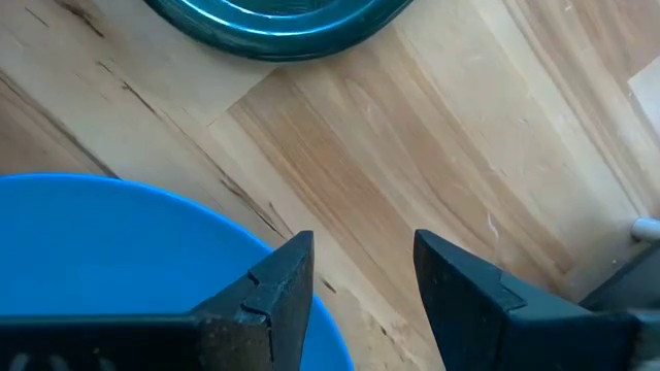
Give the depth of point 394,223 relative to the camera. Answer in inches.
6.3 in

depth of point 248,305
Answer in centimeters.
6.0 cm

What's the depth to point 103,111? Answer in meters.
0.141 m

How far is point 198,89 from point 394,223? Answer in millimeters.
106 mm

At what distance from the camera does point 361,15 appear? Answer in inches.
5.2 in

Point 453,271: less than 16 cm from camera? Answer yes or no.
Yes

